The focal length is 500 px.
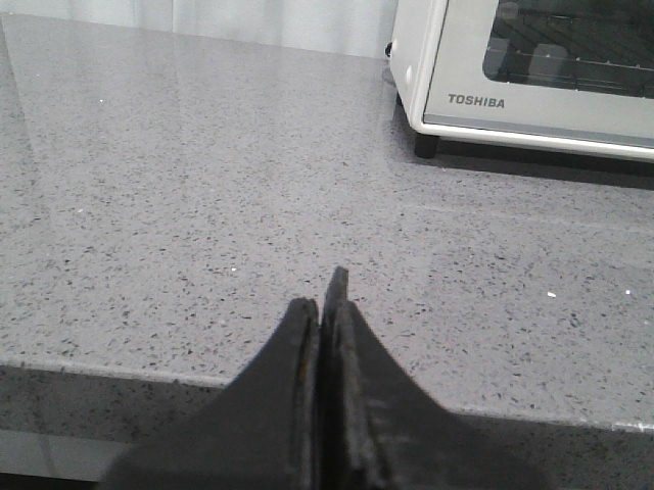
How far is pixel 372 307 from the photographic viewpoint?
22.8 centimetres

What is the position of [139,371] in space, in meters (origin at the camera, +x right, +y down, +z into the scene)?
(-0.068, 0.054, 0.183)

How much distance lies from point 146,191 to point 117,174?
0.105ft

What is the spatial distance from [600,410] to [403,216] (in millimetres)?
151

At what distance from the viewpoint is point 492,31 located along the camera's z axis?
1.124ft

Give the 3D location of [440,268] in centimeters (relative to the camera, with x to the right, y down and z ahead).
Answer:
(5.9, 2.4, 26.1)

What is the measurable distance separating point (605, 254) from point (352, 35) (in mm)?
539

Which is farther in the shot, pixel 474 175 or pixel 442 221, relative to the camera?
pixel 474 175

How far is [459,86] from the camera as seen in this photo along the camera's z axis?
1.177ft

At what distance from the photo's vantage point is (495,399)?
0.19 metres

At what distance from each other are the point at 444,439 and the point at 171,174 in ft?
0.97

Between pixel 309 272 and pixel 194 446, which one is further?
pixel 309 272

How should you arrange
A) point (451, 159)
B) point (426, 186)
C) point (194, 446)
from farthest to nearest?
point (451, 159)
point (426, 186)
point (194, 446)

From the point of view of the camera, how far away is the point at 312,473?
7.8 cm

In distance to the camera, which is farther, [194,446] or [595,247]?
[595,247]

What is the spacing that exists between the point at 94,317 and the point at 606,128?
0.35 m

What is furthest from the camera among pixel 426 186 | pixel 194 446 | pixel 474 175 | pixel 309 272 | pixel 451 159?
pixel 451 159

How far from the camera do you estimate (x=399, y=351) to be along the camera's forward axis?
0.20 meters

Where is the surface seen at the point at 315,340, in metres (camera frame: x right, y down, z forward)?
(-0.003, 0.026, 0.108)

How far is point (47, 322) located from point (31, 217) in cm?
8.9

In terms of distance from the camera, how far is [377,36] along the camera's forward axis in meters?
0.73

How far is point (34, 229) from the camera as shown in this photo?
257 millimetres

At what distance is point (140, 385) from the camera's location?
0.18 m
